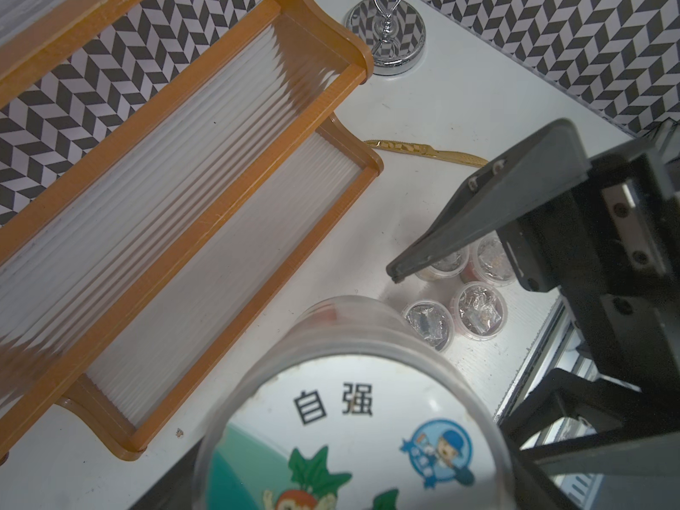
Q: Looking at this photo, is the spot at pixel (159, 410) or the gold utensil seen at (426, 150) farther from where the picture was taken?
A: the gold utensil seen at (426, 150)
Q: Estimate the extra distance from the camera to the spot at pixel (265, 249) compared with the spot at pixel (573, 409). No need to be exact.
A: 11 inches
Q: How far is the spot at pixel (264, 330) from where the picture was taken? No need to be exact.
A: 16 inches
